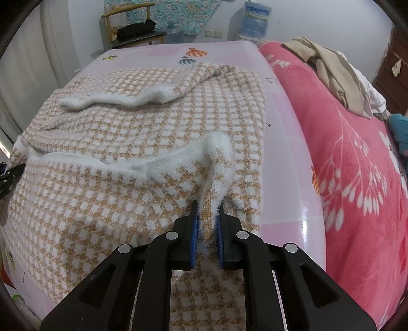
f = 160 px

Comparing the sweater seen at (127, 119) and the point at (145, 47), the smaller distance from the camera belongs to the sweater seen at (127, 119).
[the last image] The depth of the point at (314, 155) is 181 millimetres.
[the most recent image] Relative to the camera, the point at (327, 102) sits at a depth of 209 millimetres.
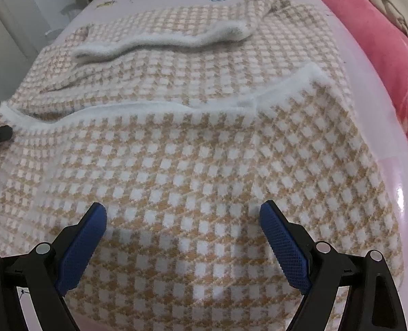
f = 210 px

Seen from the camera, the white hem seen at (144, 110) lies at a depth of 144 millimetres.
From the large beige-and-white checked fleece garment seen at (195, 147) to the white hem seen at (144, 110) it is 47 millimetres.
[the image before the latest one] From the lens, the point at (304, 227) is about 122 millimetres away.
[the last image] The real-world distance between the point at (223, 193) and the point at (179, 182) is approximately 29 millimetres.
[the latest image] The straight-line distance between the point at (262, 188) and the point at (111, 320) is 126 millimetres.
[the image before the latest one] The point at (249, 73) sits 203 millimetres from the camera.
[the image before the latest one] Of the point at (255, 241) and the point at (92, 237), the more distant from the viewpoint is the point at (92, 237).
